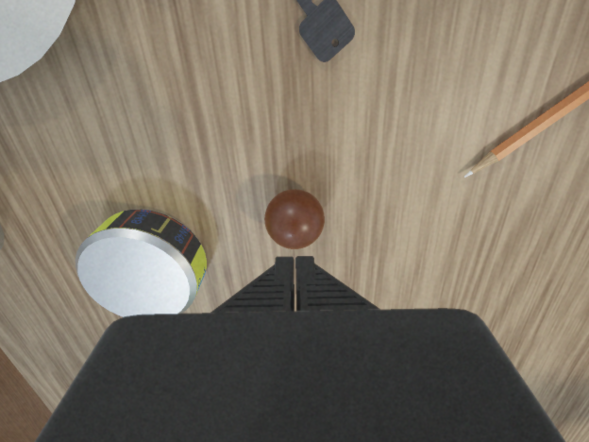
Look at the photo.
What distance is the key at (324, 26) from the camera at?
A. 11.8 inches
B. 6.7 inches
B

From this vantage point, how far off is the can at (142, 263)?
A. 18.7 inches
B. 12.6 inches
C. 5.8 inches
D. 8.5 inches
D

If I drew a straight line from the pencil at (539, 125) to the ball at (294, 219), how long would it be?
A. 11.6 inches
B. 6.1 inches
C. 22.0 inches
B

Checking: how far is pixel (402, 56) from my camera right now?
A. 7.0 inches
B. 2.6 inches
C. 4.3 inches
A

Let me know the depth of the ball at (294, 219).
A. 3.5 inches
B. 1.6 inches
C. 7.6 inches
C

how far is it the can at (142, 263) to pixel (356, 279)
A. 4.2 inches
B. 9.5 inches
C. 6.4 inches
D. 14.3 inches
C

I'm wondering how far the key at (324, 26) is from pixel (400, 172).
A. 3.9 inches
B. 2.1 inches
A

